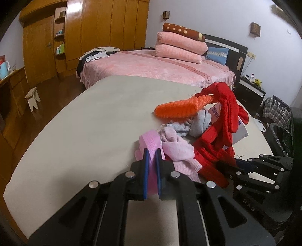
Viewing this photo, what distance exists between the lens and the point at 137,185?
0.241 ft

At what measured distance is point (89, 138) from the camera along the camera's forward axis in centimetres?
18.2

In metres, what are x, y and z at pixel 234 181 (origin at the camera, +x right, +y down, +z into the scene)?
(0.105, 0.073, 0.108)

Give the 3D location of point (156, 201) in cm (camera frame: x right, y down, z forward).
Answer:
(0.5, 9.3, 11.8)

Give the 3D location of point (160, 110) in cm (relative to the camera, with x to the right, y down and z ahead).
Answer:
(1.6, -2.5, 21.8)

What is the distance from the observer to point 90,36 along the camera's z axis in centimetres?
186.4

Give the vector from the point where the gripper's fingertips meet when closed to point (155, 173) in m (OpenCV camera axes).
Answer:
(0.004, 0.014, -0.022)

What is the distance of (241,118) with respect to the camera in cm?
15.4

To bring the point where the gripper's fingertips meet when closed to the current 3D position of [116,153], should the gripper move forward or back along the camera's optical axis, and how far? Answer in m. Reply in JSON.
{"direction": "forward", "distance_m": 0.037}

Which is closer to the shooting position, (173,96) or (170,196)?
(170,196)

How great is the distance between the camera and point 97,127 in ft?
0.669

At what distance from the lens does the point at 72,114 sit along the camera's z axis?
22.6cm

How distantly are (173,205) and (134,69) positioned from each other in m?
0.736

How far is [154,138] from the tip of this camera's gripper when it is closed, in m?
0.020

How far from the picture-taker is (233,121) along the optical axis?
14.5cm

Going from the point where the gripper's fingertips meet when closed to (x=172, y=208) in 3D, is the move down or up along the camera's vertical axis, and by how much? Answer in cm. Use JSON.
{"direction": "down", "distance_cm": 6.5}

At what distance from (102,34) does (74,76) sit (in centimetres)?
125.0

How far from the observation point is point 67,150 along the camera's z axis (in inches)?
6.08

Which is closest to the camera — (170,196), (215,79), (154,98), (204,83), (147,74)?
(170,196)

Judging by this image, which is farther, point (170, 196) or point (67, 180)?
point (67, 180)

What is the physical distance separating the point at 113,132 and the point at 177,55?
132.3 cm

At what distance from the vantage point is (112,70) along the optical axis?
0.666 m

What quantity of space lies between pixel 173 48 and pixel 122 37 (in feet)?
7.352

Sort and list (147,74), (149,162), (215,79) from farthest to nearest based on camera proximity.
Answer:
(215,79) > (147,74) > (149,162)

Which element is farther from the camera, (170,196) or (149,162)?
(149,162)

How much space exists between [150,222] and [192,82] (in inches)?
30.11

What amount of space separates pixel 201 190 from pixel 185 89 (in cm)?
36.0
